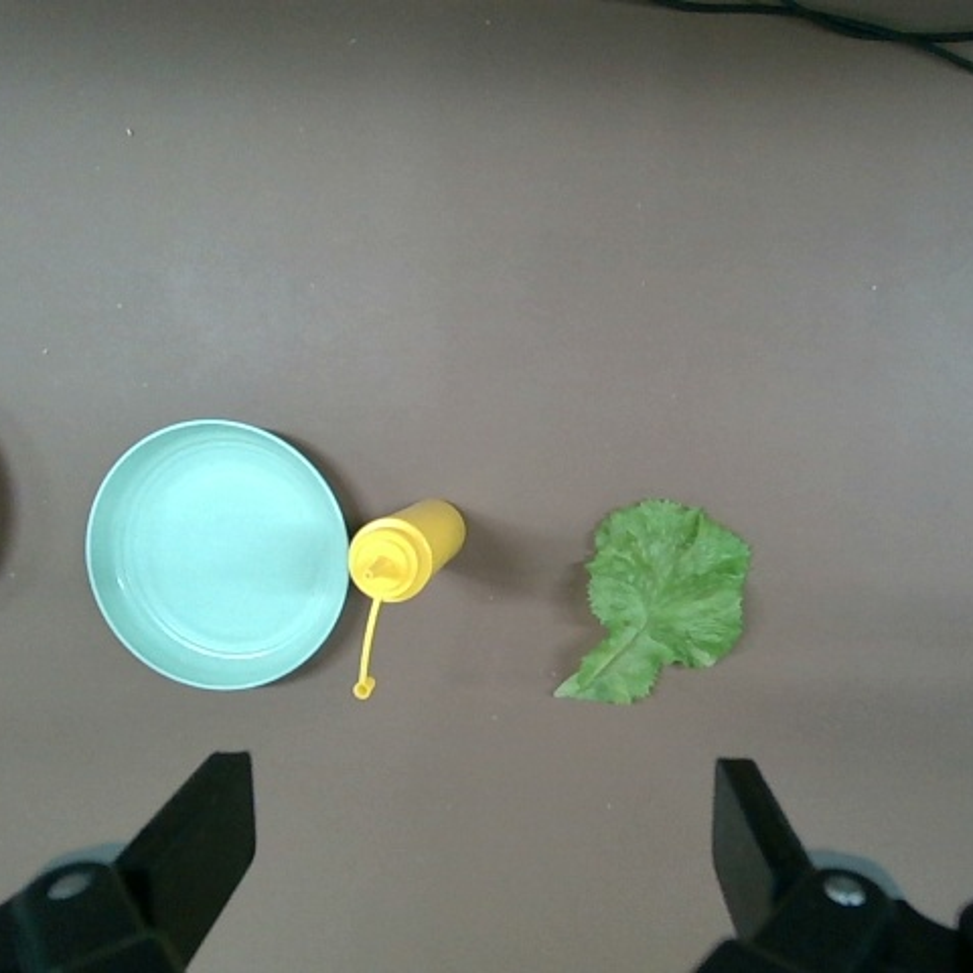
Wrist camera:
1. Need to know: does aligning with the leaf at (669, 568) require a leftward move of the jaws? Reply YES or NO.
NO
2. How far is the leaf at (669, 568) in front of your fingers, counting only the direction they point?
roughly 0.388 m
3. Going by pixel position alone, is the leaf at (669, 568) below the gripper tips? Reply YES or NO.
NO
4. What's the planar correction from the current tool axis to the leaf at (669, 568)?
right: 0.105 m and down: 0.041 m
